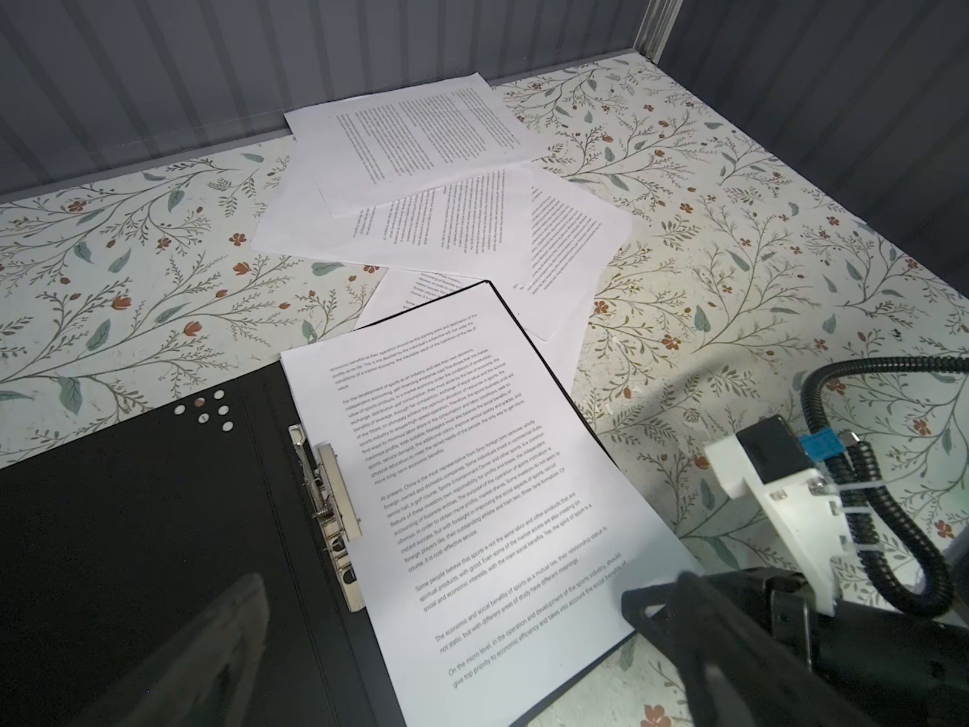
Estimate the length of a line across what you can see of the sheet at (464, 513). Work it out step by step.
Real span ~ 21.7 cm
Opposite edges: (350, 553), (613, 462)
Apparent span = sqrt((613 - 350)**2 + (553 - 462)**2) = 278 px
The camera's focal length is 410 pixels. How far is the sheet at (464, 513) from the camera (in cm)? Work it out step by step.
Depth = focal length * real span / apparent span = 410 * 21.7 / 278 = 32.0 cm
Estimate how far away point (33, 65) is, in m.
0.398
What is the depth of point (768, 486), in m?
0.219
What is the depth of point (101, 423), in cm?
32.3
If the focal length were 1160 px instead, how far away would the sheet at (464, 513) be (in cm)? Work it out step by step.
Depth = focal length * real span / apparent span = 1160 * 21.7 / 278 = 90.5 cm
